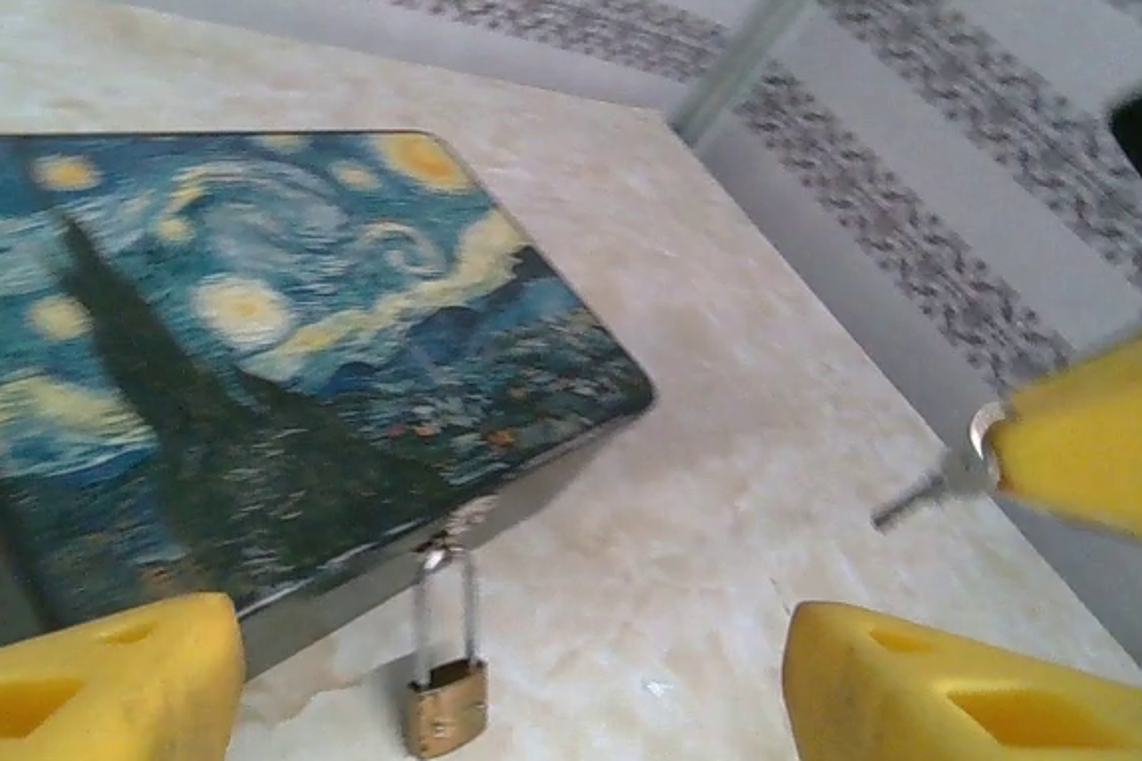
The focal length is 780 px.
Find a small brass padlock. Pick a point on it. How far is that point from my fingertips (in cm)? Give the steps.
Where the fingertips would meet: pixel (514, 637), depth ≈ 9.4 cm
Small brass padlock: pixel (443, 694), depth ≈ 26.5 cm
Ahead = object depth - fingertip depth = 26.5 - 9.4 = 17.1 cm
Right of the fingertips ≈ -2.2 cm
Down from the fingertips ≈ 8.2 cm
Straight-line distance = √(ahead² + right² + down²) = √(17.1² + (-2.2)² + 8.2²) = 19.1 cm
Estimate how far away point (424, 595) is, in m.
0.281
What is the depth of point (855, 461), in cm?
55.9
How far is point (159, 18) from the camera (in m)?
0.493
